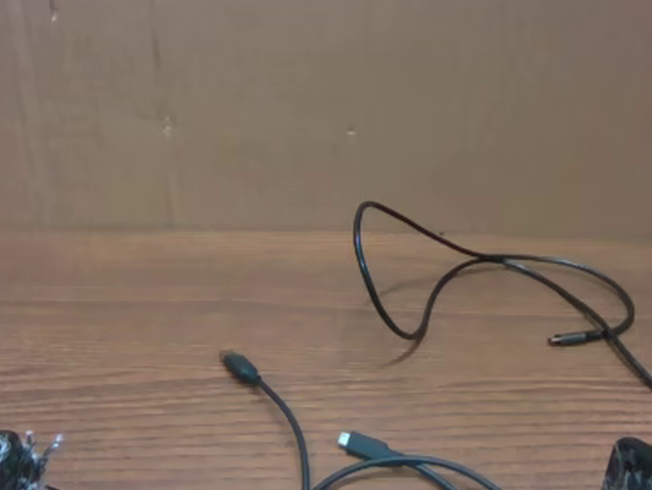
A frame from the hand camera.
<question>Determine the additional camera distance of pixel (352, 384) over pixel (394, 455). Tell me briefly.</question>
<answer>Just about 3 inches.</answer>
